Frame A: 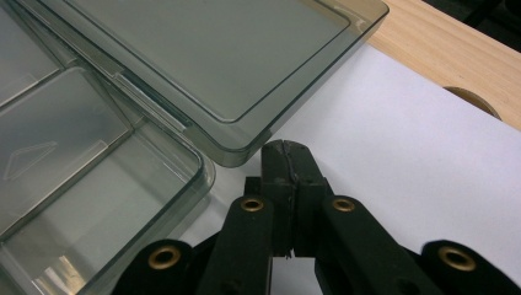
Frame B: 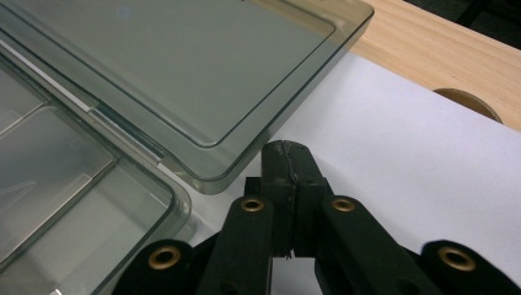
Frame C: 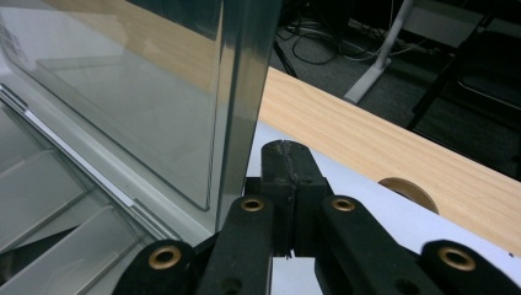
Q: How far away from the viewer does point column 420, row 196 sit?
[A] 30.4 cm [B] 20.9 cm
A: B
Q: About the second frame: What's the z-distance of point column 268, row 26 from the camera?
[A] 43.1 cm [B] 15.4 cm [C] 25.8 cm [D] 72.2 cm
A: B
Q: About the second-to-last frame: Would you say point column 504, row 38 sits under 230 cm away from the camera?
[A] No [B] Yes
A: B
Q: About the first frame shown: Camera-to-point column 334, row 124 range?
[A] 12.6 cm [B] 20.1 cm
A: A
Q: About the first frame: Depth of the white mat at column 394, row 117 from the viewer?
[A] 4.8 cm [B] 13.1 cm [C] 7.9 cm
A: B
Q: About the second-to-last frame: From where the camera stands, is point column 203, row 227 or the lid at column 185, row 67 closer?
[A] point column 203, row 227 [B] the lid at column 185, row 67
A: A
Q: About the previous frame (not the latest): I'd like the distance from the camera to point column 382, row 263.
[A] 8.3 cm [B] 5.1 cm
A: B
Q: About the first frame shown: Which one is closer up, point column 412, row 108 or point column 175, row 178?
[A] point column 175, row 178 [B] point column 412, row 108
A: A
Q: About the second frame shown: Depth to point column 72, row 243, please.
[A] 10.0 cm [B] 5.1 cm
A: A
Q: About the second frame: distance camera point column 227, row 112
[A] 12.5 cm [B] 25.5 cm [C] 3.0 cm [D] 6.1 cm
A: A
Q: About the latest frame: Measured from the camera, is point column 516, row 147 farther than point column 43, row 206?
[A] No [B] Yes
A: B
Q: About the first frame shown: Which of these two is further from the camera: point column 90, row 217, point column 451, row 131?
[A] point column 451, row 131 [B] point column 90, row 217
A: A
